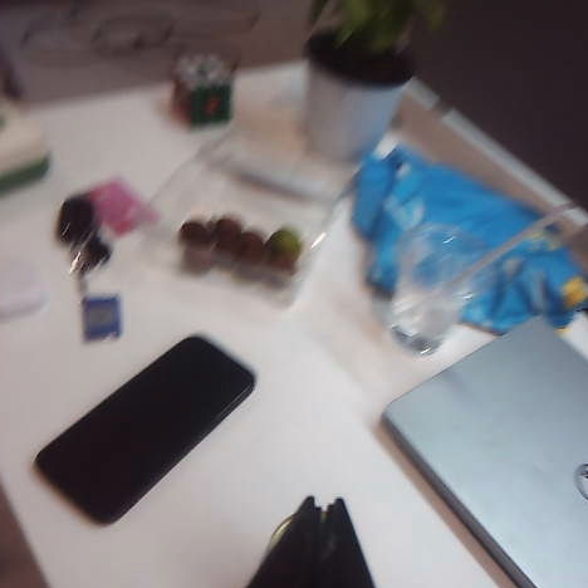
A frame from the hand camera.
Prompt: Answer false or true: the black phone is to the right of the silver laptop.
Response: false

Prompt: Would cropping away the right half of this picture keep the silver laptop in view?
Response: no

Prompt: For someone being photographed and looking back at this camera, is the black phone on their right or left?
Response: right

